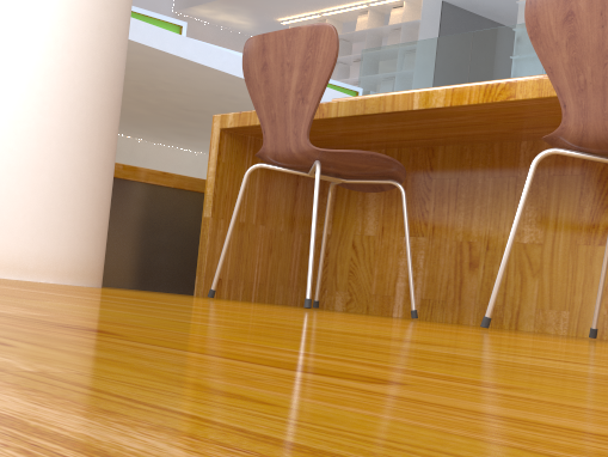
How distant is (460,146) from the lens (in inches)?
129

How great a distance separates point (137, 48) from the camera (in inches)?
430

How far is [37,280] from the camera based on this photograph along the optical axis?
2.68 metres

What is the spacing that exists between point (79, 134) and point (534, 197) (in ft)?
4.16

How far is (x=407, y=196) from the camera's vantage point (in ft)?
11.3

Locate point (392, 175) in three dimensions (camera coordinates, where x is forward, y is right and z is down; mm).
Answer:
(2790, 233, -139)

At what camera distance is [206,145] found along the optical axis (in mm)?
15765

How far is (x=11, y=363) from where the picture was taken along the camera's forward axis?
241mm

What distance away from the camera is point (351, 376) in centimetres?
31

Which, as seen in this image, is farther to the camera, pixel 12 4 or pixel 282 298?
pixel 282 298

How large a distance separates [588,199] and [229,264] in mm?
1245

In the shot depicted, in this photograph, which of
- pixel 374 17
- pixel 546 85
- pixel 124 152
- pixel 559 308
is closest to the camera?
pixel 546 85

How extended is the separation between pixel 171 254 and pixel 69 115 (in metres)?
1.05

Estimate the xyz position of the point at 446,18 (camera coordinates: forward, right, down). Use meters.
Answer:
(14.12, 1.89, -2.78)

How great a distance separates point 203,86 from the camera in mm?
12051

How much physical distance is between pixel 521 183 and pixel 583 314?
1.48 ft

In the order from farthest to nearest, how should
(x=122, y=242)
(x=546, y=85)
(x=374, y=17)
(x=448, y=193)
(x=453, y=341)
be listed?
(x=374, y=17), (x=122, y=242), (x=448, y=193), (x=546, y=85), (x=453, y=341)

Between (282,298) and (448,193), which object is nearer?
(448,193)

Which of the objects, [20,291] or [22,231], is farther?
[22,231]

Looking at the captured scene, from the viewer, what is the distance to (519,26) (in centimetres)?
1105

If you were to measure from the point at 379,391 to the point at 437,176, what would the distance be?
10.2ft

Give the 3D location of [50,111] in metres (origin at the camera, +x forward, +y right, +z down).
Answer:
(2.71, -0.63, -0.29)

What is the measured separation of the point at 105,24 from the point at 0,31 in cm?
26
